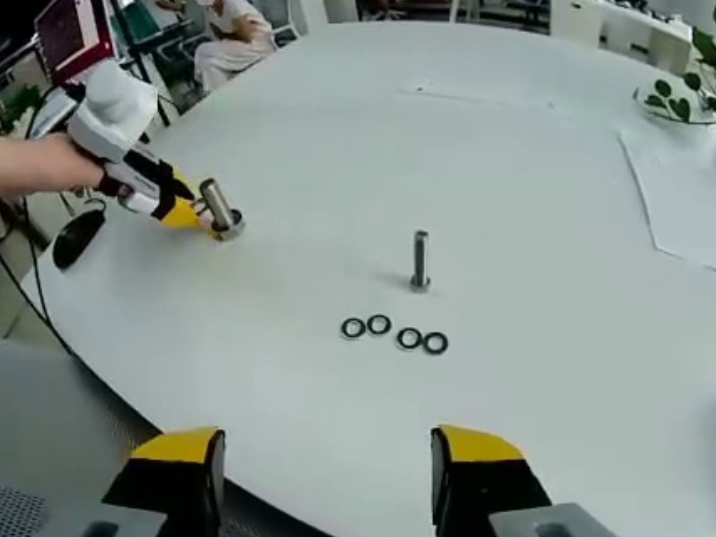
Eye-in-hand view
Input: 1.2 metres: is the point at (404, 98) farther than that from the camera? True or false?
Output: False.
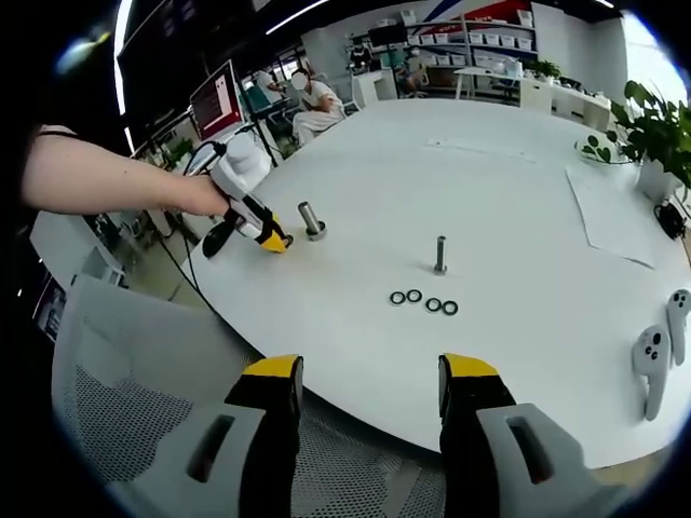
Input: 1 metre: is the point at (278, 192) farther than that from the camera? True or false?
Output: False.
